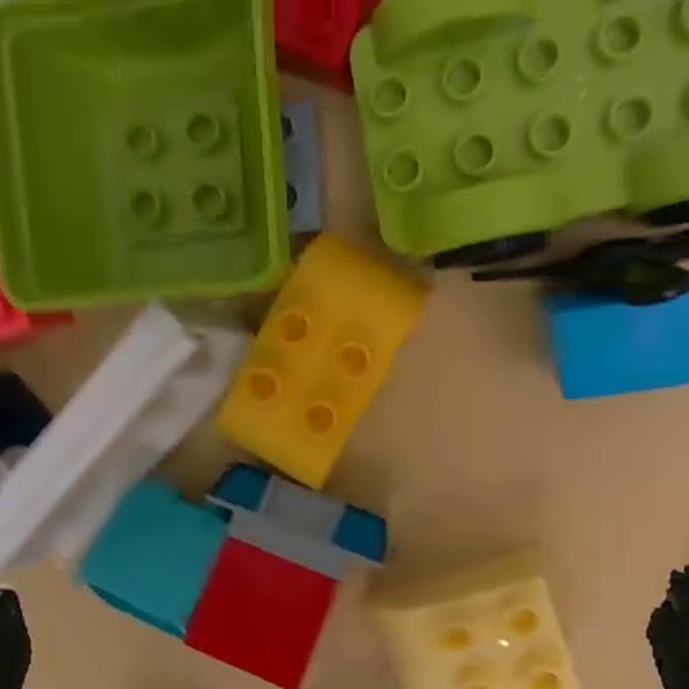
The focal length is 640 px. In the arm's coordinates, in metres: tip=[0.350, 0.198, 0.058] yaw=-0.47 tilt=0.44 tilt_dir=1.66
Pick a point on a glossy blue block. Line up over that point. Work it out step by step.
Glossy blue block: at (611, 347)
Spot straight below the gripper: (404, 494)
Gap right in the image ~ 0.047 m
Gap up in the image ~ 0.041 m
Image right, in the arm's axes = (cos(yaw), sin(yaw)) = (cos(-0.47), sin(-0.47)) = (0.892, -0.453)
Image up, in the arm's axes = (-sin(yaw), cos(yaw)) = (0.453, 0.892)
Move = gap right * image right + gap up * image up = 0.047 * (0.892, -0.453) + 0.041 * (0.453, 0.892) = (0.060, 0.015) m
New position = tip + move = (0.350, 0.198) + (0.060, 0.015) = (0.410, 0.213) m
Length of the move = sqrt(0.060**2 + 0.015**2) = 0.062 m
Lined up to begin with (within 0.02 m)? 0.062 >= 0.02, so no
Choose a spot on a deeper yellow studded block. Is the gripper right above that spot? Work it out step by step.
Deeper yellow studded block: at (344, 312)
Spot straight below the gripper: (404, 494)
Gap right in the image ~ -0.012 m
Gap up in the image ~ 0.050 m
Image right, in the arm's axes = (cos(yaw), sin(yaw)) = (cos(-0.47), sin(-0.47)) = (0.892, -0.453)
Image up, in the arm's axes = (-sin(yaw), cos(yaw)) = (0.453, 0.892)
Move = gap right * image right + gap up * image up = -0.012 * (0.892, -0.453) + 0.050 * (0.453, 0.892) = (0.012, 0.050) m
New position = tip + move = (0.350, 0.198) + (0.012, 0.050) = (0.362, 0.248) m
Length of the move = sqrt(0.012**2 + 0.050**2) = 0.051 m
Lined up (within 0.02 m)? 0.051 >= 0.02, so no
